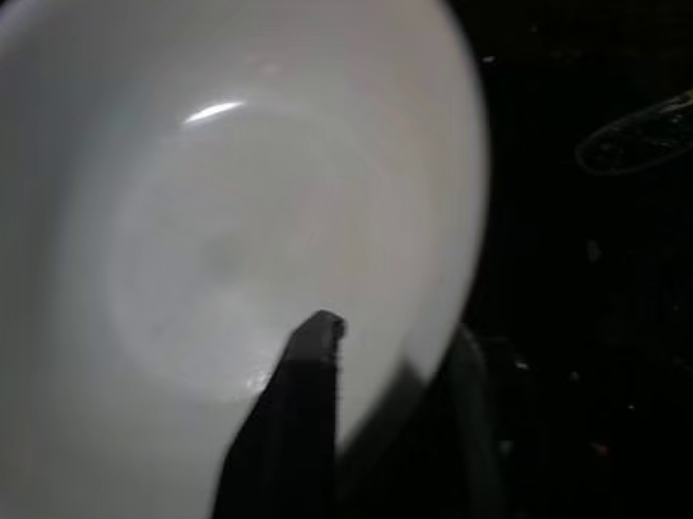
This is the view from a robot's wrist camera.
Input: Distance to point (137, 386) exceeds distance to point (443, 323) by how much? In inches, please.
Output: approximately 2.4 inches
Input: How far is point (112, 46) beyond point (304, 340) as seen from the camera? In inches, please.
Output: approximately 2.6 inches
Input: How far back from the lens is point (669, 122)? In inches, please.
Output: approximately 6.9 inches
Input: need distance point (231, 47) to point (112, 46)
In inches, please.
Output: approximately 1.2 inches
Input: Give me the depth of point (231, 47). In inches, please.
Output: approximately 6.4 inches
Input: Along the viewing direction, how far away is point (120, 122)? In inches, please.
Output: approximately 6.8 inches
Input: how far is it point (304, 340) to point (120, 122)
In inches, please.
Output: approximately 4.3 inches
